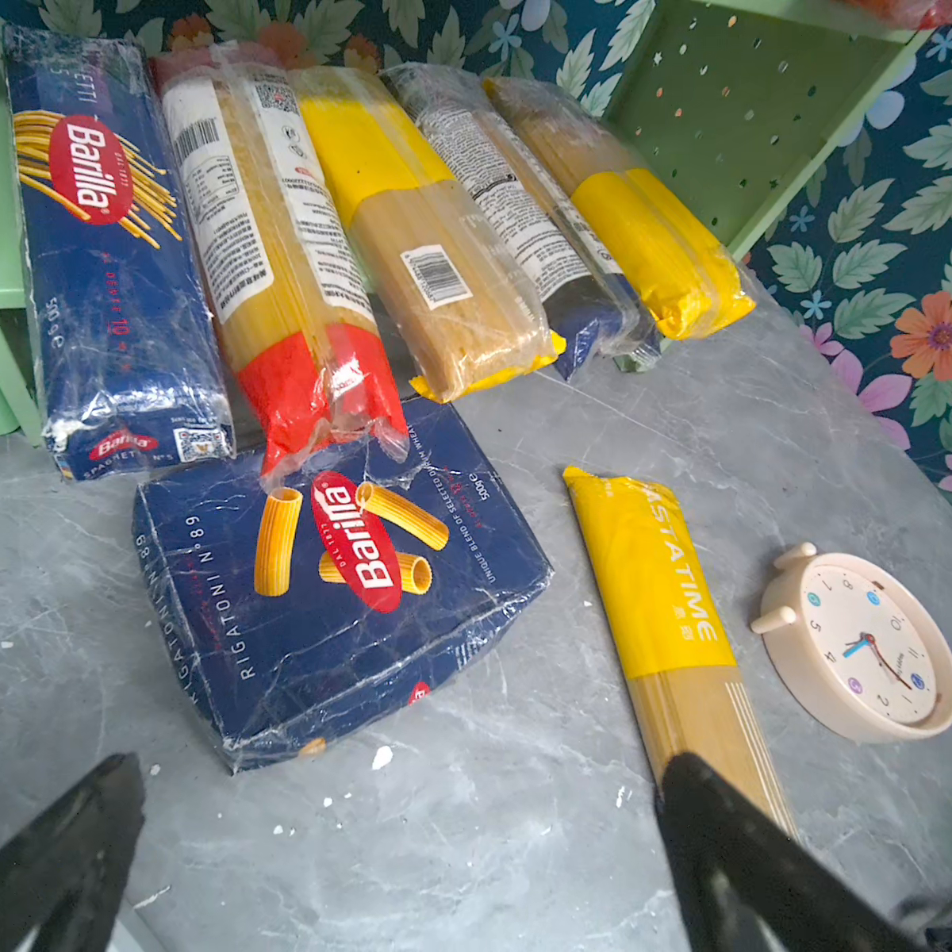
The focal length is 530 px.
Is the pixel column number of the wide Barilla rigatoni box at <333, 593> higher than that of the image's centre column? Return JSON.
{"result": "no"}
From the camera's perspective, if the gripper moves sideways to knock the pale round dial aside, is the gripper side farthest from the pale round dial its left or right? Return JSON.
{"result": "left"}
